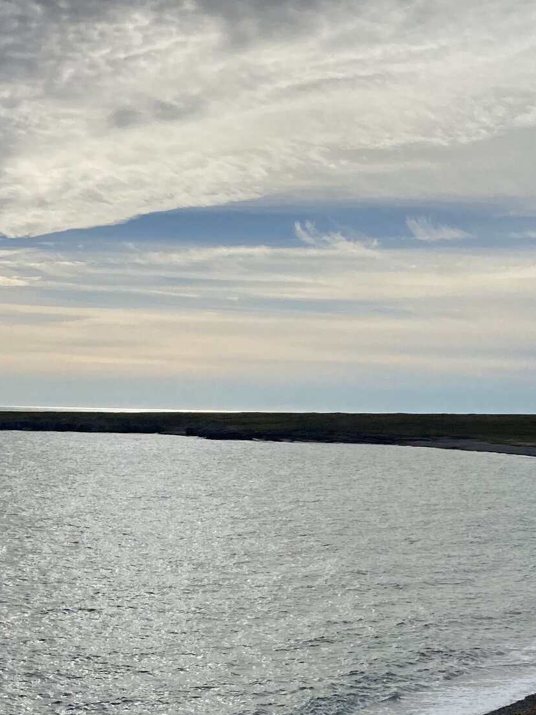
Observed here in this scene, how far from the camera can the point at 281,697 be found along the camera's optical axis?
119 feet

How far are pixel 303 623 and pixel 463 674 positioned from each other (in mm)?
11434

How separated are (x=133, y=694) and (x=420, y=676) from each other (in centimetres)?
1104

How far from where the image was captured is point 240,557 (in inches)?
2858

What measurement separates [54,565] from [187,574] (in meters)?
11.1

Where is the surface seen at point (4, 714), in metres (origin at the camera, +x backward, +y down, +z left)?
(-33.60, 12.41, 9.06)

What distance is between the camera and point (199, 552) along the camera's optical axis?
7651cm

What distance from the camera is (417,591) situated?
5686 cm

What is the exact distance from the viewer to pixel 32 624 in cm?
4880

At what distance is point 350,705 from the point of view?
116 feet

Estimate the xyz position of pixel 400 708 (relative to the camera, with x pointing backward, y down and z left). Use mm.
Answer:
(-34699, 12248, -4559)

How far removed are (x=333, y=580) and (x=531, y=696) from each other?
2666cm

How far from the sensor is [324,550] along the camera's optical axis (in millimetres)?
74428

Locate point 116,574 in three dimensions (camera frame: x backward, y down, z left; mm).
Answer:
(-66775, 14758, 10120)

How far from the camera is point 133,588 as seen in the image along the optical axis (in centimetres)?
6108

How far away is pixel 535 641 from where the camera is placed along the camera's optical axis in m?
44.4
